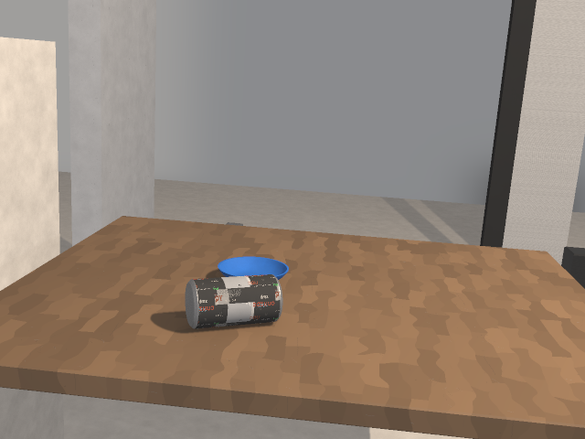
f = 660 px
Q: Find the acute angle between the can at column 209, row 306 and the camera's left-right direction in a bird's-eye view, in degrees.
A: 21 degrees
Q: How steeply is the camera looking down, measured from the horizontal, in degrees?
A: 13 degrees
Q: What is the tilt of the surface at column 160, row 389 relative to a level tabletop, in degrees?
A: 90 degrees
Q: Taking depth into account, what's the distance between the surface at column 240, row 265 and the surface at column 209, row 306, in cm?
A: 27 centimeters
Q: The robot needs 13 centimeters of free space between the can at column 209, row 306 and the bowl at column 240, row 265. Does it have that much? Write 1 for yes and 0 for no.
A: 0
